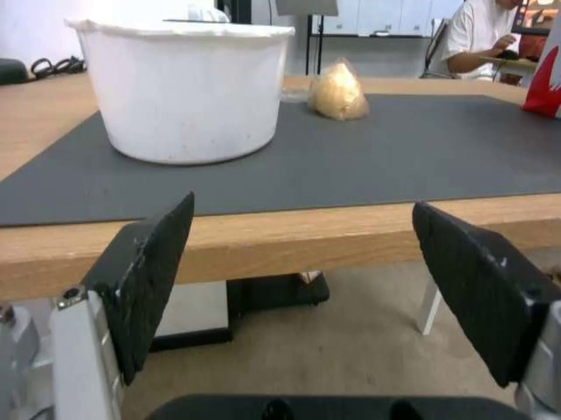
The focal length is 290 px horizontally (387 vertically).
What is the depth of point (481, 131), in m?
0.442
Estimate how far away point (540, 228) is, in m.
0.251
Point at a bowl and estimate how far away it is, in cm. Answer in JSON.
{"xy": [182, 98], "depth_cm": 24.9}
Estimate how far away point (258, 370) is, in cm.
103.2
